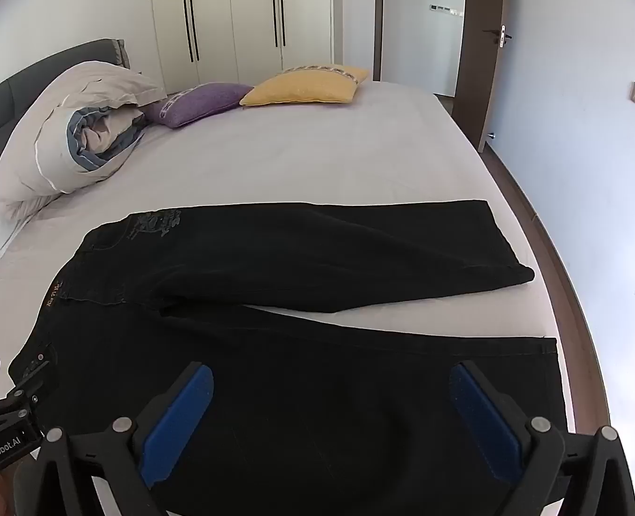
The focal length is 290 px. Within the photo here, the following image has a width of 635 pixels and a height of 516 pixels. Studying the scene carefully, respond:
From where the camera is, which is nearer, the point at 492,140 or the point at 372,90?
the point at 372,90

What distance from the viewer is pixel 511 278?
318mm

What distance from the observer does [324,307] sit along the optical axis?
0.308 m

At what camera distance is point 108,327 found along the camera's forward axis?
29.9cm

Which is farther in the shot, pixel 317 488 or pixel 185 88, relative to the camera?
pixel 185 88

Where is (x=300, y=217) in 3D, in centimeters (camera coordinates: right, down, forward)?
(-2.5, -6.0, 42.3)

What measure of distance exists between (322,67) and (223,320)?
1068mm

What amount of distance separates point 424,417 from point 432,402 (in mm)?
17

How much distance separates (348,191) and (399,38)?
112.87 inches

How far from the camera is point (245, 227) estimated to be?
0.414m

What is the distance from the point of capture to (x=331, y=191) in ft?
1.648

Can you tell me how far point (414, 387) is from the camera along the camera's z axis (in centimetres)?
23.9

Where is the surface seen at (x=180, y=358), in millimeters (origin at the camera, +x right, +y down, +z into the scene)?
(-141, 100, 258)

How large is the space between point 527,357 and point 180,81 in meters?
2.864

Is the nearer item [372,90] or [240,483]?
[240,483]

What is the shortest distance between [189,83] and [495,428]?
9.254 feet

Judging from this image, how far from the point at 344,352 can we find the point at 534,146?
1.803 meters

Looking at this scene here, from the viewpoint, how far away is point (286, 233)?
398 mm

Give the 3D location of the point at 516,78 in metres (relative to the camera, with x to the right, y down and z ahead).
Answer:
(1.334, -1.271, 1.342)

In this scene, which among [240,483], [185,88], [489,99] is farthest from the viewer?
[185,88]

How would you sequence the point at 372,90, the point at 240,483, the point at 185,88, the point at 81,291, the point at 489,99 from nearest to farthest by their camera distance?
1. the point at 240,483
2. the point at 81,291
3. the point at 372,90
4. the point at 489,99
5. the point at 185,88

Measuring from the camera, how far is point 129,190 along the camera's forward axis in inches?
23.61

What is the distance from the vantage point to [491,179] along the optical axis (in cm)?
52.3
